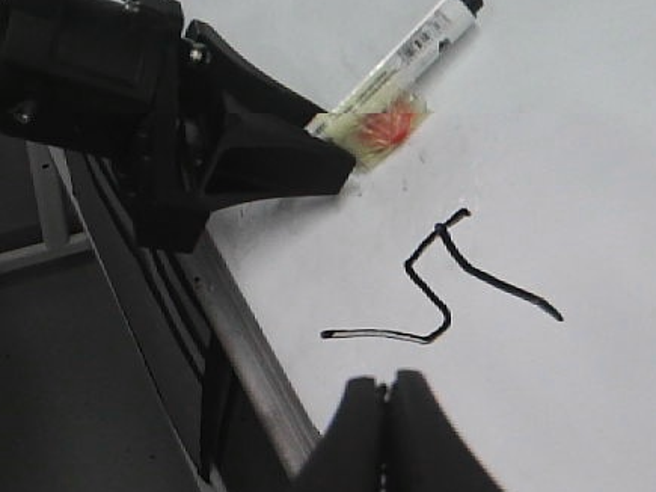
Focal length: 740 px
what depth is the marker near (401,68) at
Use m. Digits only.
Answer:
0.328
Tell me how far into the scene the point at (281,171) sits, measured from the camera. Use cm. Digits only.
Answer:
31.1
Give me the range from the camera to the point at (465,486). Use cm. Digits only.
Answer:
8.1
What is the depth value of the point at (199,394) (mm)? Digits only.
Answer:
371
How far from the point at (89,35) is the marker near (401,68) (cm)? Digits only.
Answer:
13.1
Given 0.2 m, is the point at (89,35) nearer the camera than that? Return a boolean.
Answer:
false
